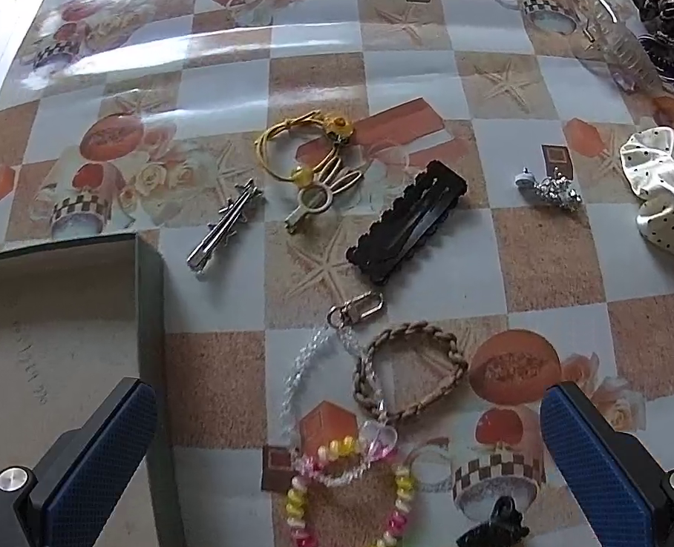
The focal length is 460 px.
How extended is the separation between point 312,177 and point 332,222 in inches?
1.16

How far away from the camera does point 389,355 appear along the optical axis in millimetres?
238

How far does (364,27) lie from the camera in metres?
0.305

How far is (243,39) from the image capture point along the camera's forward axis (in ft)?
1.003

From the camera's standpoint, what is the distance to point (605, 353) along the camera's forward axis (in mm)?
231

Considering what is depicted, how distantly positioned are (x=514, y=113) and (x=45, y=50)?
15.82 inches

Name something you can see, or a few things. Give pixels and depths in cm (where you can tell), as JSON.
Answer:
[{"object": "black hair clip", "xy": [407, 222], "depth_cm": 25.3}, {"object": "yellow hair tie", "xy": [300, 148]}, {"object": "pink-yellow bead bracelet", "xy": [349, 508]}, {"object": "silver clip", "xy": [224, 224], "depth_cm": 25.6}, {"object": "braided bracelet", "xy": [411, 371]}]

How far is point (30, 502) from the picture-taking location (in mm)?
65

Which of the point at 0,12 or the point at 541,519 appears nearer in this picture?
the point at 541,519

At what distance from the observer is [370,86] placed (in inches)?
11.35

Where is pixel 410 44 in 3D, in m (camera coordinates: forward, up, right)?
(0.299, 0.166, 0.053)

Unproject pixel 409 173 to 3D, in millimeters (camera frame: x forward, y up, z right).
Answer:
(268, 60, 43)

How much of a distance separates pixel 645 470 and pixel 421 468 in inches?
6.42

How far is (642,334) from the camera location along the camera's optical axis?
23.2 cm

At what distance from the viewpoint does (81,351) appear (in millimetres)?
238

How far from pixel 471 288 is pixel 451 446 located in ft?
0.285

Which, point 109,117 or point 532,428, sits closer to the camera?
point 532,428
